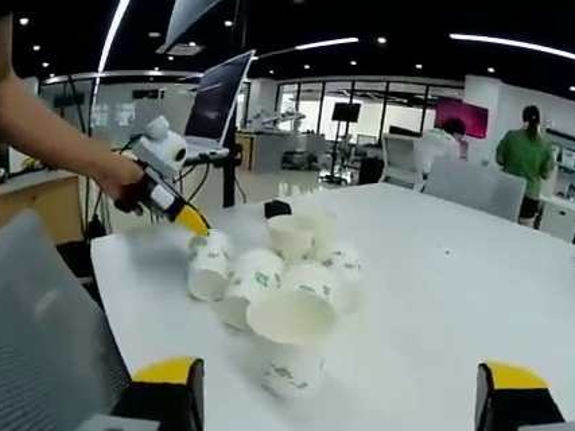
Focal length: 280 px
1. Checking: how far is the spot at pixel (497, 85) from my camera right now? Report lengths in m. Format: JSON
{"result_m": 3.46}
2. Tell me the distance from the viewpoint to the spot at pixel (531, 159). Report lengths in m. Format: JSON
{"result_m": 1.59}
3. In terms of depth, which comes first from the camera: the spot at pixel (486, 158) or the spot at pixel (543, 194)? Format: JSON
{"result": "spot at pixel (543, 194)"}
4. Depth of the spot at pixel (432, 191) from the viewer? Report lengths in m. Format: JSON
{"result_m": 1.15}
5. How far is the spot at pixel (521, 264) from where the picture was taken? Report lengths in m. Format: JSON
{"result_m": 0.49}
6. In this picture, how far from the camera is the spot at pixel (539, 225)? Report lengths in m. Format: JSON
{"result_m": 1.87}
